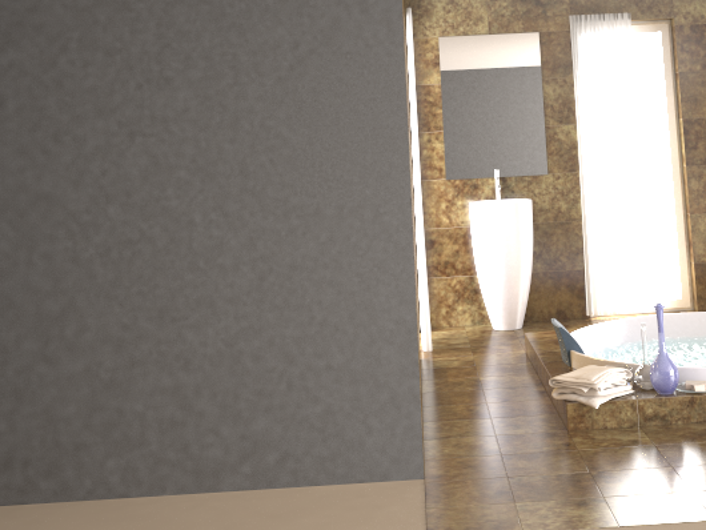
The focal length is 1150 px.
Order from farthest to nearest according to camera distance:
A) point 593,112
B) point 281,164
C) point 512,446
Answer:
point 593,112 > point 512,446 > point 281,164

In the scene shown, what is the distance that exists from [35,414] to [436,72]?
449cm

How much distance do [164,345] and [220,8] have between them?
55.4 inches

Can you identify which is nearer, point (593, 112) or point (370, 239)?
point (370, 239)

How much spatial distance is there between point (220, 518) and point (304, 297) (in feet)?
2.87

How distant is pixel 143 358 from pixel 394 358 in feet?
3.39

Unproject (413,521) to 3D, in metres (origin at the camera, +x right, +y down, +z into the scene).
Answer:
(0.23, 0.90, 4.53)

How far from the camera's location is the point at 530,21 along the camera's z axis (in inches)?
337

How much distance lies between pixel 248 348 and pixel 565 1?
183 inches

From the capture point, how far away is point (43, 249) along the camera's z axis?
5027 mm

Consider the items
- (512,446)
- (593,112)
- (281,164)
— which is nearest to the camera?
(281,164)

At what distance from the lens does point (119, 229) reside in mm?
5002

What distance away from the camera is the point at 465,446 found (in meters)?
5.48

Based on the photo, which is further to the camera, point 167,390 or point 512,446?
point 512,446

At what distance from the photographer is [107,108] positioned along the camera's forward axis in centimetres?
495

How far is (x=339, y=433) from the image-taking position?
16.5 ft

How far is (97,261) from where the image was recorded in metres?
5.02

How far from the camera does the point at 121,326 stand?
5.04 metres

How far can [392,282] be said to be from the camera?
4.97 metres

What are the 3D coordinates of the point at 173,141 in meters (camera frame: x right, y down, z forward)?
(-0.76, -0.52, 4.95)

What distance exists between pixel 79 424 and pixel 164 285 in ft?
2.08

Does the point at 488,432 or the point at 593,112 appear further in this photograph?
the point at 593,112

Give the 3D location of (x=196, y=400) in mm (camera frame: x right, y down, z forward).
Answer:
(-630, 521, 5055)
